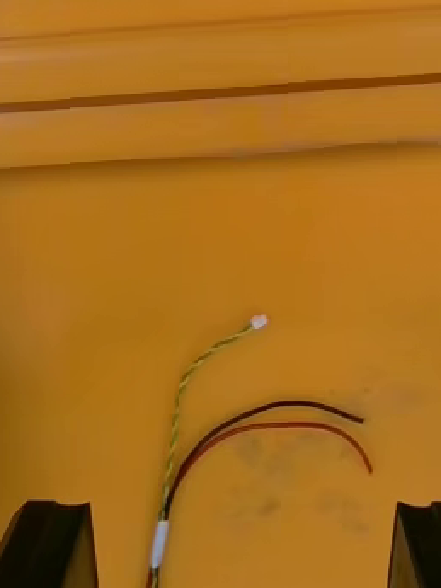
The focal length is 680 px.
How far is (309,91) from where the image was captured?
17.4cm

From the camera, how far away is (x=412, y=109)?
0.174 m

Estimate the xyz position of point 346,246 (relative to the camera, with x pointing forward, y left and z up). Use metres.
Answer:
(0.255, -0.048, 0.018)

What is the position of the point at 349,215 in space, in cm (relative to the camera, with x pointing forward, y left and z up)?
(25.1, -4.9, 3.0)

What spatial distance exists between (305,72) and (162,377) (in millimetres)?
147

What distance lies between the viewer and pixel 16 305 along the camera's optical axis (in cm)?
27.0

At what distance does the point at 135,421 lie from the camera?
0.937ft

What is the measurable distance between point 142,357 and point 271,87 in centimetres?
13.6

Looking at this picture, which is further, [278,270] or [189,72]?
[278,270]

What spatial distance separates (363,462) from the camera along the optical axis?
0.288m

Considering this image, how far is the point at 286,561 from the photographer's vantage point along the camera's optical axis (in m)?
0.306

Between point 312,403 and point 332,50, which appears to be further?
point 312,403

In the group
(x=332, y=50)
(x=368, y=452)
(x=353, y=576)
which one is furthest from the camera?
(x=353, y=576)

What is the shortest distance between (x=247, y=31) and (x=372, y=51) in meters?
0.034

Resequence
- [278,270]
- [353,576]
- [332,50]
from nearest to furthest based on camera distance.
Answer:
[332,50] < [278,270] < [353,576]

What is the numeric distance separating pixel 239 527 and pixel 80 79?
205 mm

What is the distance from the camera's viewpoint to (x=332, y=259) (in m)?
0.257

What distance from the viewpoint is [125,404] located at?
0.928ft

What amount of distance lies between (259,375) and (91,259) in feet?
0.265

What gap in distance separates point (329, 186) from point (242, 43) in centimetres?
8.8

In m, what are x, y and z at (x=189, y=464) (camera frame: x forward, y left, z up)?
(0.291, 0.012, -0.069)

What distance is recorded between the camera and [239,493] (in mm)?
295

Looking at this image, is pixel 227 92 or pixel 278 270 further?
pixel 278 270
